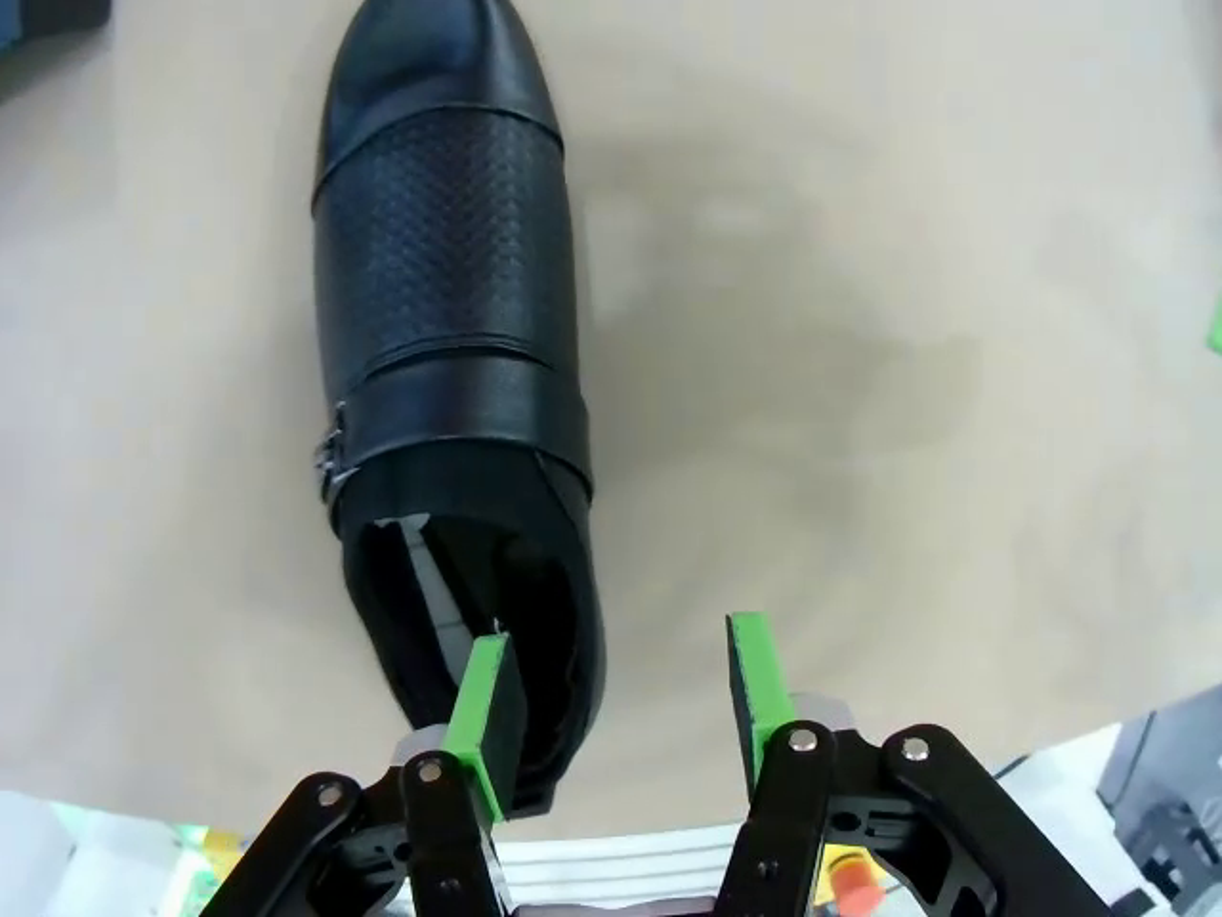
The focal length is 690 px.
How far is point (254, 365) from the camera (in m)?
0.240
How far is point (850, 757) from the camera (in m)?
0.100
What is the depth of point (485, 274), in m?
0.172
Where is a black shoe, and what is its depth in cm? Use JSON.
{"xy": [455, 449], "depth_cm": 15.8}
